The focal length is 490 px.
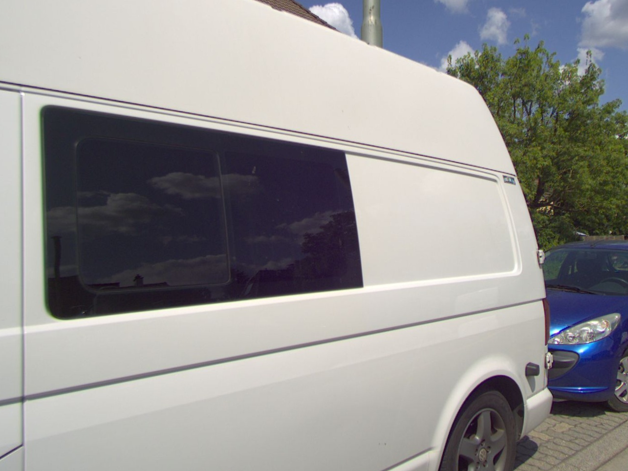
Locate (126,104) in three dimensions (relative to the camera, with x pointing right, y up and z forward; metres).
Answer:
(-0.57, 0.39, 1.53)

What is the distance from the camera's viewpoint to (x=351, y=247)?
198cm

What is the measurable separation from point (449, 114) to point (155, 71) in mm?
1631

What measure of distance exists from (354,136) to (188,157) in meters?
0.70

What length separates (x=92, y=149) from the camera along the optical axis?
1506mm

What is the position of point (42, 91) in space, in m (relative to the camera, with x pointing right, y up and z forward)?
(-0.78, 0.40, 1.47)

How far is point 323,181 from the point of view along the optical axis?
2.00 metres

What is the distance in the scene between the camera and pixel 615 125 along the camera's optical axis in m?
18.3

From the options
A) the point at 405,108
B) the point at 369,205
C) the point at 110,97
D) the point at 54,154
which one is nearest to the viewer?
the point at 54,154

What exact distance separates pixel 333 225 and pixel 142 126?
2.60ft

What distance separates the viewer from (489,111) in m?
2.99

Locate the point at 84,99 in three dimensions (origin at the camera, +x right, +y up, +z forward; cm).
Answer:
(-68, 39, 151)

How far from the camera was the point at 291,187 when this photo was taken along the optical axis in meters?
1.97

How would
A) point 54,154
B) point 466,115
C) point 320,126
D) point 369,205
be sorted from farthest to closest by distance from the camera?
1. point 466,115
2. point 369,205
3. point 320,126
4. point 54,154

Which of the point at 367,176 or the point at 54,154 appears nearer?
the point at 54,154

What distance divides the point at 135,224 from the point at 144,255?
0.11 metres

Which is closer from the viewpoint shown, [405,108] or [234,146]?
[234,146]

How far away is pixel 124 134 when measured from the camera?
1546 millimetres

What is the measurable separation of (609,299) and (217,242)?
3.93 meters

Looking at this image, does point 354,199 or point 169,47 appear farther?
point 354,199

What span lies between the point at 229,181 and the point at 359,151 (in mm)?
598

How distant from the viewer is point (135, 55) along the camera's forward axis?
163 cm

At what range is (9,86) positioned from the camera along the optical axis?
4.60 feet
